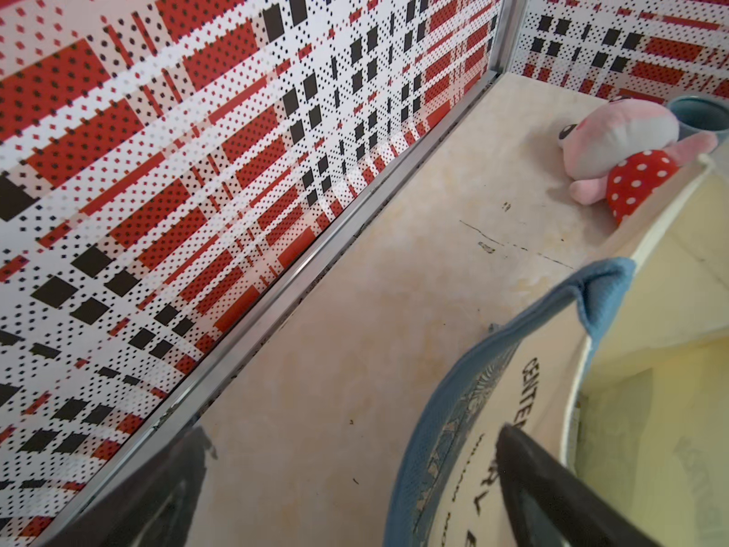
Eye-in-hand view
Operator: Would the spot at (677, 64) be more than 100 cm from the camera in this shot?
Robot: No
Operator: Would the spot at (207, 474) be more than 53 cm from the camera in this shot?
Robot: No
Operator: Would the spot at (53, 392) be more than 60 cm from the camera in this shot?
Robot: No
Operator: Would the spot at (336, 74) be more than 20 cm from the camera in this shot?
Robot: Yes
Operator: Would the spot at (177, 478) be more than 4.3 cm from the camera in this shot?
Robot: Yes
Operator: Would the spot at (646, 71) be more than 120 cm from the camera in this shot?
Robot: No
